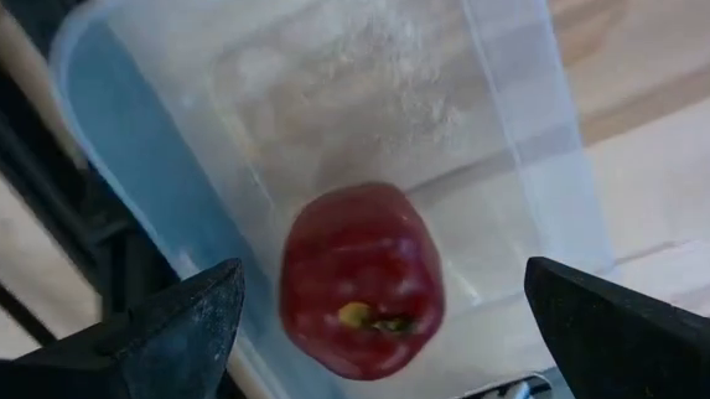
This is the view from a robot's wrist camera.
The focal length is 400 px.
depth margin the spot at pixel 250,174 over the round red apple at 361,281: 7.3 centimetres
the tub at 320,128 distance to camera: 19.9 centimetres
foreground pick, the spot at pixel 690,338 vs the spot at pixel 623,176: the spot at pixel 690,338
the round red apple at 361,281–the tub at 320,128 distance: 9.2 centimetres
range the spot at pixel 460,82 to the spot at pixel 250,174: 11.3 centimetres
